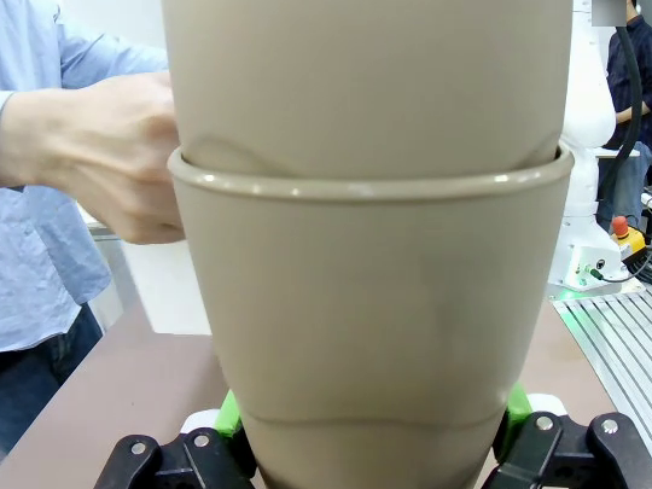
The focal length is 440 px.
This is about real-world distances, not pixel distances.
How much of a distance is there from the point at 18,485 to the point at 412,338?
43.7 cm

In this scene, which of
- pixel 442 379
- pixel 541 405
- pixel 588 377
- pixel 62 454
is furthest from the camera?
pixel 588 377

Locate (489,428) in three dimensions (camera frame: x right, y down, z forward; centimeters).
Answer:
(3.7, 4.2, 8.9)

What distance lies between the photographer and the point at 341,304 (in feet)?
0.210

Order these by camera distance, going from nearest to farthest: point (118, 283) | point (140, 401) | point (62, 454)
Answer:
1. point (62, 454)
2. point (140, 401)
3. point (118, 283)

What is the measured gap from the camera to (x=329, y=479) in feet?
0.280

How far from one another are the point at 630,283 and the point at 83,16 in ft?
7.705

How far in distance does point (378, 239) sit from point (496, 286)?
0.022 metres

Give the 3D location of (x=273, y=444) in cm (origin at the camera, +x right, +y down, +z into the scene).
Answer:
(-1.1, 4.4, 8.8)

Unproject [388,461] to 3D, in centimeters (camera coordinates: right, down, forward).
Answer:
(1.2, 4.4, 8.0)

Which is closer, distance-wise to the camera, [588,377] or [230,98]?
[230,98]

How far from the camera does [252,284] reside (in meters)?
0.066

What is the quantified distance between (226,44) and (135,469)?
0.086m

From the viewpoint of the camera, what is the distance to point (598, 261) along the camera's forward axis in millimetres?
777

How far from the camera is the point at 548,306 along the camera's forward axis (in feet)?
1.701

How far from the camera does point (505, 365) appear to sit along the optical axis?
0.256 feet

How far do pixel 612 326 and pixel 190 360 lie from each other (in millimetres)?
700

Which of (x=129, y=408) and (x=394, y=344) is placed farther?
(x=129, y=408)

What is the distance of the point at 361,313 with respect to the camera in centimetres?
6.4

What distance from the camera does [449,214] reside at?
0.057 meters

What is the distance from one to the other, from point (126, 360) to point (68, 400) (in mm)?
93

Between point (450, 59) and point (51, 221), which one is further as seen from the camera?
point (51, 221)

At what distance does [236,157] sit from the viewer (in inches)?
2.41
